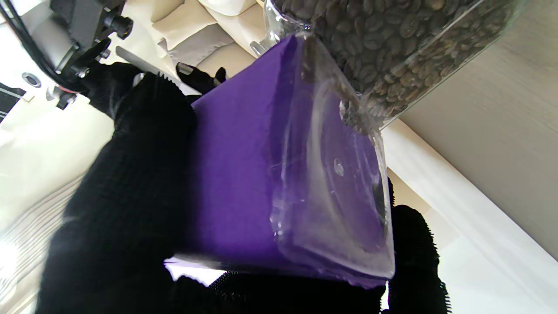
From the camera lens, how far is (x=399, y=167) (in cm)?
40.2

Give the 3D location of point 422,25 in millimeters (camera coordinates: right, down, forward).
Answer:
(77, -72, 121)

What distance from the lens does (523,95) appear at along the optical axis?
184 mm

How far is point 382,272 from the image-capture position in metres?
0.089

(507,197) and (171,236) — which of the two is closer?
(171,236)

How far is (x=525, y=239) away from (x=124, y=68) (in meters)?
0.517

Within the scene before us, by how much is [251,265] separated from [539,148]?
281mm

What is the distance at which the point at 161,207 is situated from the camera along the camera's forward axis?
0.209 feet

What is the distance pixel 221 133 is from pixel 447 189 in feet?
1.358

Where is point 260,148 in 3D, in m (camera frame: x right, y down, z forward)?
(-0.004, -0.005, 0.069)

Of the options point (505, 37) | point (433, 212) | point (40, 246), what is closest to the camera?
point (505, 37)

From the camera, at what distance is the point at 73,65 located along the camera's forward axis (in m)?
0.182

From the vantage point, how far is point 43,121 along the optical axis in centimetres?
85.4

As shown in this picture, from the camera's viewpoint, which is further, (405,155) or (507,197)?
(405,155)

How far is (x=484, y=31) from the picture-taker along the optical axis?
135 millimetres

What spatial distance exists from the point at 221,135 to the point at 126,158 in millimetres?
28

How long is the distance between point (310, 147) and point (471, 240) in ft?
1.297

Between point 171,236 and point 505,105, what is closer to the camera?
point 171,236

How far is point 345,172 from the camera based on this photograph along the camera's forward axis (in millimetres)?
87

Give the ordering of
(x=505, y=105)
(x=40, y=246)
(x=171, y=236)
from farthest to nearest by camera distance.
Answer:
(x=40, y=246)
(x=505, y=105)
(x=171, y=236)

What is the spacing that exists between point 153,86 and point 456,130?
0.357m

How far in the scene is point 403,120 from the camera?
42.9cm

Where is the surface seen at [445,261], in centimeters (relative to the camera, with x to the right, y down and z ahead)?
(24.7, 13.4, 33.7)
